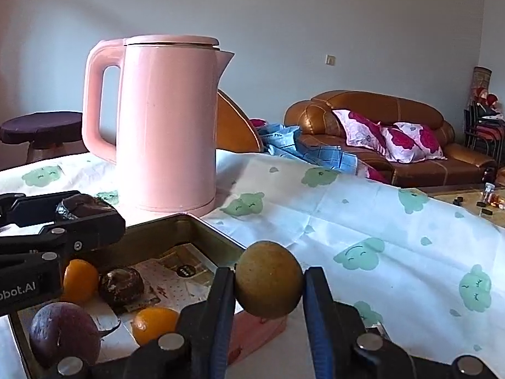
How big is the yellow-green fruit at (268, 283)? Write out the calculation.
True span ≈ 2.8 cm
Opposite edges: (268, 241), (268, 318)
Apparent span = 318 − 241 = 77 px
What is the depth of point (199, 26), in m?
2.288
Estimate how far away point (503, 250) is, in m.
0.325
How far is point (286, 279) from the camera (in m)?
0.110
